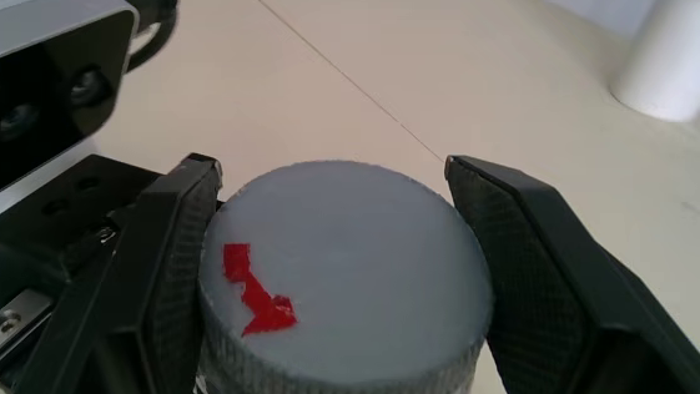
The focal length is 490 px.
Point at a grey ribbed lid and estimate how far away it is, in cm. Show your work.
Position in the image: (379, 267)
Endpoints: (201, 294), (490, 294)
Apparent size = 490 - 201 = 289 px
Real size ≈ 4.5 cm
Distance from the camera = focal length · real size / apparent size = 490 · 4.5 / 289 = 7.6 cm
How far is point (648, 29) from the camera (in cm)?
46.1
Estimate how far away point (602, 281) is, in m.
0.06
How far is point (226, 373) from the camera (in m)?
0.07
